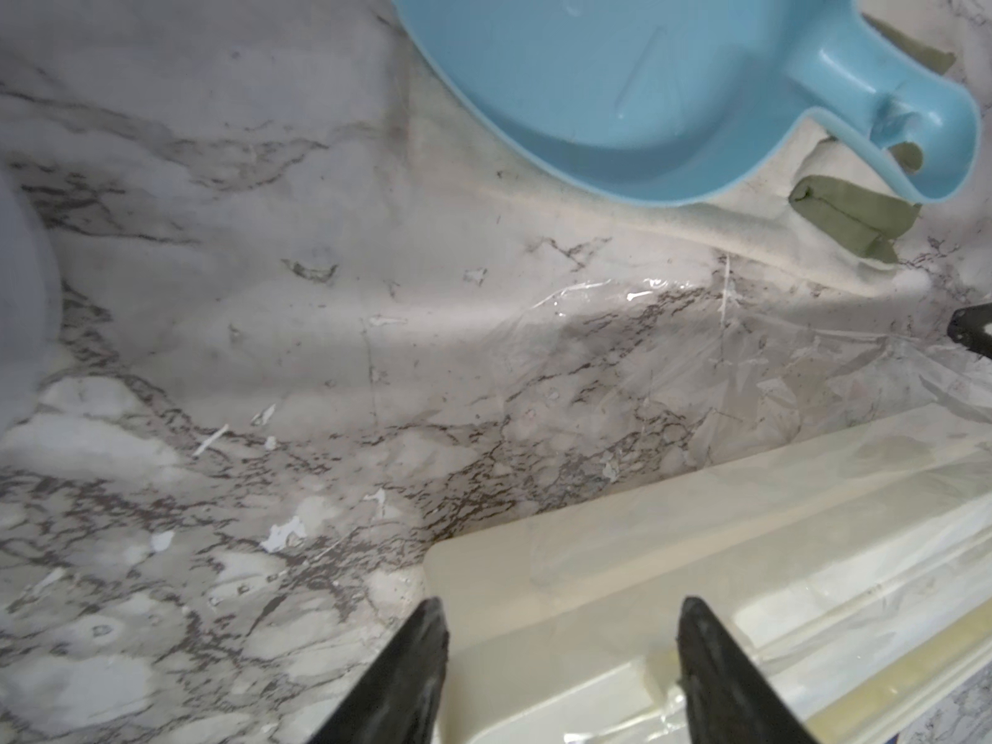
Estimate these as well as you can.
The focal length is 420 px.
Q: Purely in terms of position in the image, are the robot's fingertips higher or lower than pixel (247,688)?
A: Higher
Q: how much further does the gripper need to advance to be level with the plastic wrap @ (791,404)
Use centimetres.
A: 13.3 cm
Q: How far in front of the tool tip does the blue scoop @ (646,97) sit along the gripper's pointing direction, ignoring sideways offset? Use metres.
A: 0.109 m
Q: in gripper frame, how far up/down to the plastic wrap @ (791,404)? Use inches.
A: 1.0 in down
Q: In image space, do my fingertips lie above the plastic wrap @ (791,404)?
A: No
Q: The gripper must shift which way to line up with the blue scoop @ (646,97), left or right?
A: Right
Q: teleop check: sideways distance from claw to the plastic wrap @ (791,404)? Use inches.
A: 5.0 in right
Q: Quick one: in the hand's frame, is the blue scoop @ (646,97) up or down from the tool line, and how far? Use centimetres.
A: 10.5 cm up
